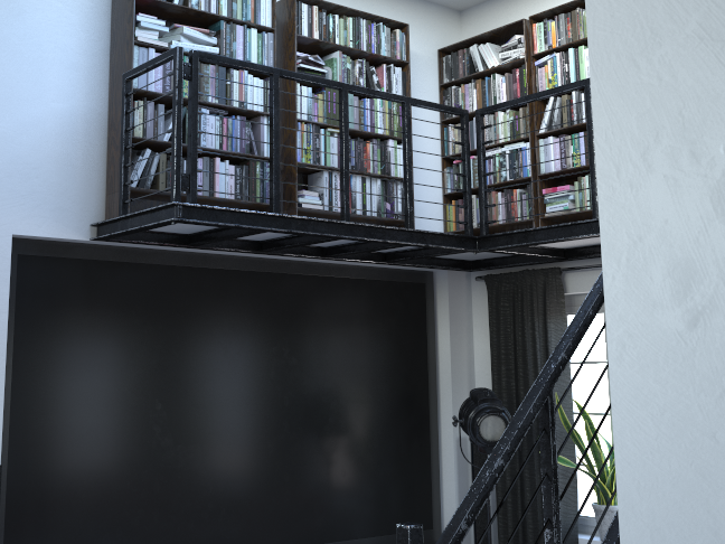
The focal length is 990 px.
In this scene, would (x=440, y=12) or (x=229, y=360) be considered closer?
(x=229, y=360)

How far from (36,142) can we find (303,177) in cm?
190

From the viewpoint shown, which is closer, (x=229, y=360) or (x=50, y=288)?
(x=50, y=288)

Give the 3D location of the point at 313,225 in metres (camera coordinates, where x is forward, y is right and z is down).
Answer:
(5.55, -0.27, -0.26)

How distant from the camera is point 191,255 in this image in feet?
20.4

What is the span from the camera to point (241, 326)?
642cm

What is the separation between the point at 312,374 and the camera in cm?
677

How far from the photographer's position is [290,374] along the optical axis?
21.8 feet

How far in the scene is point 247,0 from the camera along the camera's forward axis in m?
6.21

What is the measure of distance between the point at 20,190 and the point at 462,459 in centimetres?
380

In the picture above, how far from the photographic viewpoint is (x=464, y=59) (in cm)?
748

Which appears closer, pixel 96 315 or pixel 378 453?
pixel 96 315

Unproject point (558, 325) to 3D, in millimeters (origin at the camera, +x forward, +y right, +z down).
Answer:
(6947, 1331, 354)

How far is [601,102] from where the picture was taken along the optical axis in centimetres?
127

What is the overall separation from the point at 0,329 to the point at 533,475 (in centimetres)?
375

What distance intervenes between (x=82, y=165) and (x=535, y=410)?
3.91 metres

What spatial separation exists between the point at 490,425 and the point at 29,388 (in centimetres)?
288

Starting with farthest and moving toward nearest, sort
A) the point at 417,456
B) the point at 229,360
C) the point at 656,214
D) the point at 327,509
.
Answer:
the point at 417,456 → the point at 327,509 → the point at 229,360 → the point at 656,214

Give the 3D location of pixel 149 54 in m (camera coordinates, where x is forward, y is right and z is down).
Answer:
(5.66, -1.25, -1.27)

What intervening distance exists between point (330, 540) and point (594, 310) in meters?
4.53

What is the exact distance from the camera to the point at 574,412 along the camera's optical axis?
709 cm

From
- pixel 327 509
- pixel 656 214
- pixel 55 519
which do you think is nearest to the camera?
pixel 656 214

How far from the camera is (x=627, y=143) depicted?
124 cm
